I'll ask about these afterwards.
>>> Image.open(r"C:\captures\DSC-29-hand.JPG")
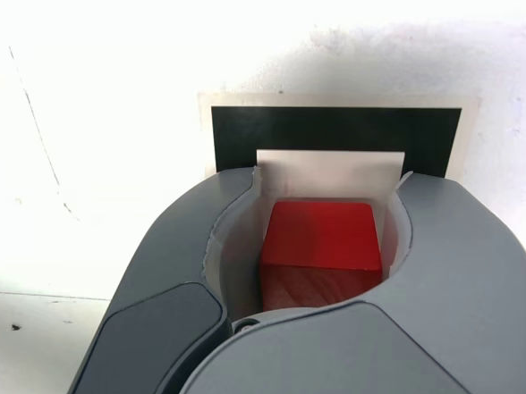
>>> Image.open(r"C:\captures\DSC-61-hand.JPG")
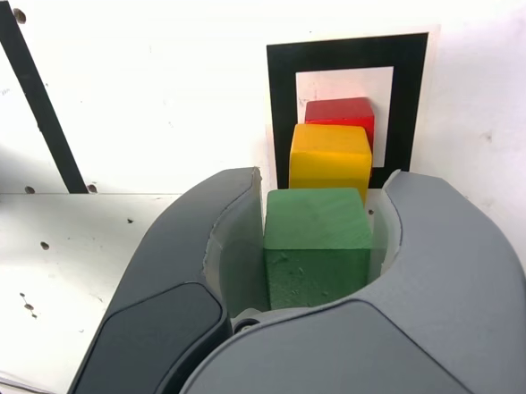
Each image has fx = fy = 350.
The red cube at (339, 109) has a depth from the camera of 217 millimetres.
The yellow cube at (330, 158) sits 178 millimetres from the camera.
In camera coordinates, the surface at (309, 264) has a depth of 120 millimetres.
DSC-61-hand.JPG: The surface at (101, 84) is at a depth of 254 millimetres.
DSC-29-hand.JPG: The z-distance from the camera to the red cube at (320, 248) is 121 millimetres.
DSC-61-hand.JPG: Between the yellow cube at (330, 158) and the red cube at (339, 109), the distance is 54 millimetres.
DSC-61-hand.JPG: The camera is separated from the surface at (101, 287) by 373 millimetres.
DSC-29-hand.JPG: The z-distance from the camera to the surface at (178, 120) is 146 millimetres.
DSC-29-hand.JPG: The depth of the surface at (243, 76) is 136 millimetres.
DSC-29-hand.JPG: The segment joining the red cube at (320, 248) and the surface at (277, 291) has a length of 21 millimetres.
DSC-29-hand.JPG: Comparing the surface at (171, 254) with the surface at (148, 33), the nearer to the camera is the surface at (171, 254).
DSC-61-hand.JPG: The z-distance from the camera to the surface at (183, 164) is 279 millimetres.
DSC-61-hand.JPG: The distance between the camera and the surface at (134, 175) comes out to 291 millimetres.
